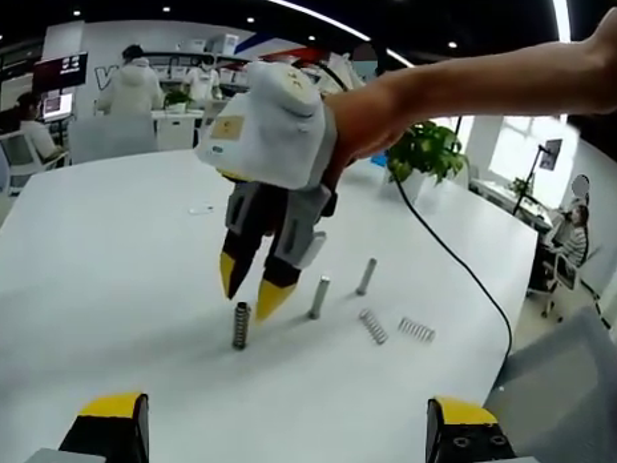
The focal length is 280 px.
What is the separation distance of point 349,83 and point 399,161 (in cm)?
96.1

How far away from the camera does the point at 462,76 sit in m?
0.185

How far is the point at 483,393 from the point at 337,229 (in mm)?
424

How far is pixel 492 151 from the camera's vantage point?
14.999ft

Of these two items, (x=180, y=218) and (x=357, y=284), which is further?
(x=180, y=218)

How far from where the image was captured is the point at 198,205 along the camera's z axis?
0.572m

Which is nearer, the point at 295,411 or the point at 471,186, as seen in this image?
the point at 295,411

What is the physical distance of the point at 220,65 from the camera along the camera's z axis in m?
4.809

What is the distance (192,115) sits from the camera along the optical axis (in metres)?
2.656

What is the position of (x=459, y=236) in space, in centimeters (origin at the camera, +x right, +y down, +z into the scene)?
(46.8, 0.0, 78.5)

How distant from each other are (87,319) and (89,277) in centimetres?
8.8

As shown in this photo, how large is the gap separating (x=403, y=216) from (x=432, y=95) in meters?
0.630

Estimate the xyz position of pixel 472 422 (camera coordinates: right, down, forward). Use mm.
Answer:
(62, 66, 72)

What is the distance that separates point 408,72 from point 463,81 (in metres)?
0.047

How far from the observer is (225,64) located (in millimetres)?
4848

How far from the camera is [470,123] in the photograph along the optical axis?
15.828ft

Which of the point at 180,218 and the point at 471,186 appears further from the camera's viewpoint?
the point at 471,186

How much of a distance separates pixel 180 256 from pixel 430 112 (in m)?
0.378

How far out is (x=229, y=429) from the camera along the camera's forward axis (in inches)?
7.38

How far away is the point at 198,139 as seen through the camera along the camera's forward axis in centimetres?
282.5

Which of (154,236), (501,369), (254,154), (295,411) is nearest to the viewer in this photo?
(254,154)

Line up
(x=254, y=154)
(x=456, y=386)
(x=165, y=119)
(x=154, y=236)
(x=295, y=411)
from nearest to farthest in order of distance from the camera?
1. (x=254, y=154)
2. (x=295, y=411)
3. (x=456, y=386)
4. (x=154, y=236)
5. (x=165, y=119)

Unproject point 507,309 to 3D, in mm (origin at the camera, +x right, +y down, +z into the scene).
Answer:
(420, 144, 465)
